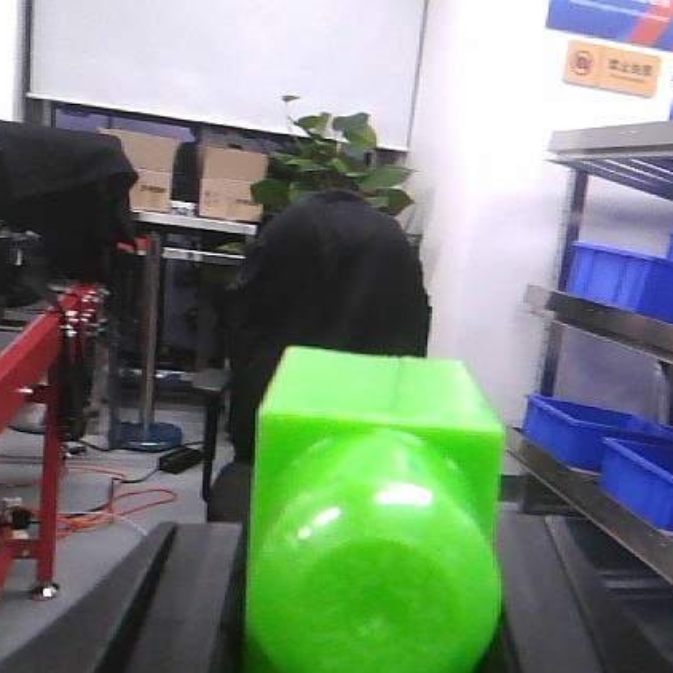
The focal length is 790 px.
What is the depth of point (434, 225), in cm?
314.4
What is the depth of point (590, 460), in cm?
249.6
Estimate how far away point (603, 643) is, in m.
0.083
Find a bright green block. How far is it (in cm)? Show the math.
Position in the image: (372, 480)
Edges: (248, 555), (498, 566)
Size in pixels = √((498 − 248)² + (566 − 555)²) = 250 px
True size ≈ 2.7 cm
Distance = focal length × true size ÷ size in pixels = 790 × 2.7 ÷ 250 = 8.5 cm
